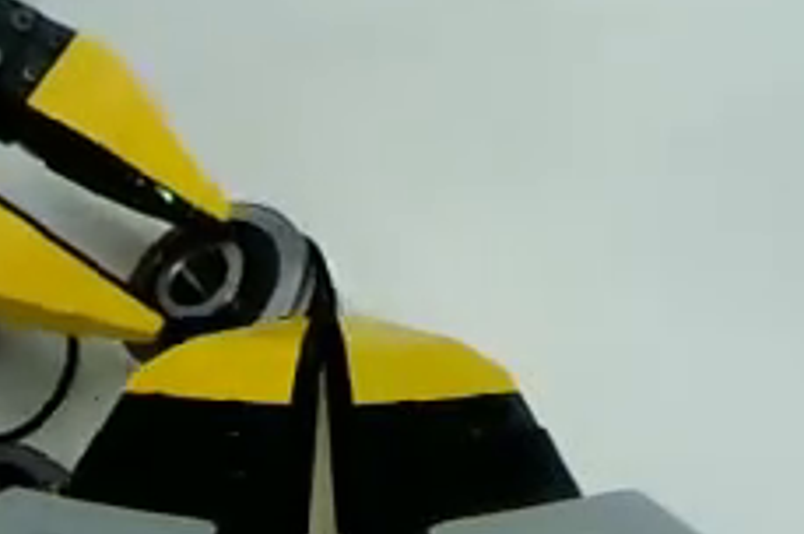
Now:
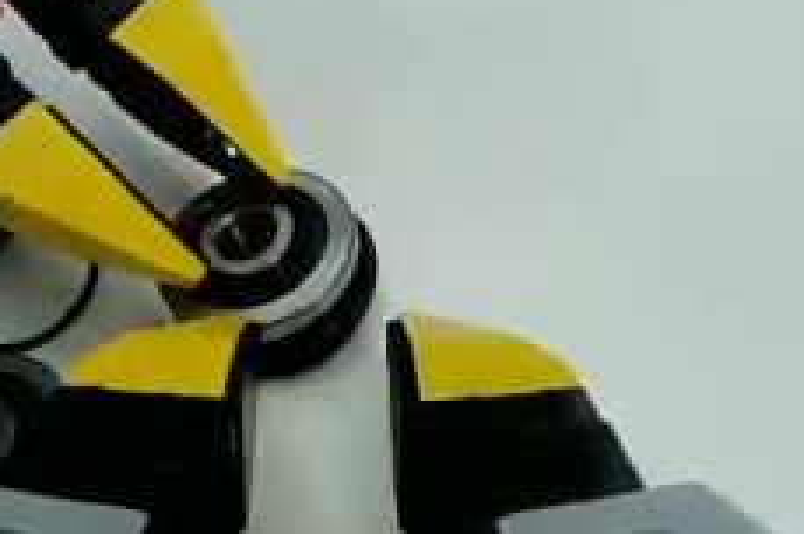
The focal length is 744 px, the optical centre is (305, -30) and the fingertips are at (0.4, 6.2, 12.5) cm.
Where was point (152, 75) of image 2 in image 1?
[75, 134]
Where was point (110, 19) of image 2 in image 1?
[25, 85]
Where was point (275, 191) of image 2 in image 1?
[220, 228]
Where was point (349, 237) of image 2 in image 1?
[300, 260]
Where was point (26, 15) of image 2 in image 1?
out of view
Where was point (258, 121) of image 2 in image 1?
[187, 160]
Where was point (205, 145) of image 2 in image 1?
[141, 195]
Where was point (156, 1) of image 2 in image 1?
[68, 61]
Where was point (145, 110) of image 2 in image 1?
[79, 171]
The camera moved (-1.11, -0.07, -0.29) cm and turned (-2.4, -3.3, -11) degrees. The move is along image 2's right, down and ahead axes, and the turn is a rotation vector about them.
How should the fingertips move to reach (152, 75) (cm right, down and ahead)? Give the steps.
In image 1: (75, 134)
Lens distortion: too large to triangulate
Estimated depth: about 14.3 cm
Right of the camera = (x - centre x) * depth / focal length = (152 - 305) * 14.3 / 744 = -2.9 cm
Down from the camera = (y - centre y) * depth / focal length = (75 - (-30)) * 14.3 / 744 = 2.0 cm
Offset = (right, down, depth) - fingertips = (-2.9, 2.0, 14.3) - (0.4, 6.2, 12.5) = (-3.3, -4.2, 1.8) cm
Between the fingers? no
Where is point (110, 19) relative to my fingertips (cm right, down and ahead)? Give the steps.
In image 1: (25, 85)
Lens distortion: too large to triangulate
Estimated depth: about 14.2 cm
Right of the camera = (x - centre x) * depth / focal length = (110 - 305) * 14.2 / 744 = -3.7 cm
Down from the camera = (y - centre y) * depth / focal length = (19 - (-30)) * 14.2 / 744 = 0.9 cm
Offset = (right, down, depth) - fingertips = (-3.7, 0.9, 14.2) - (0.4, 6.2, 12.5) = (-4.1, -5.3, 1.7) cm
Between the fingers? no
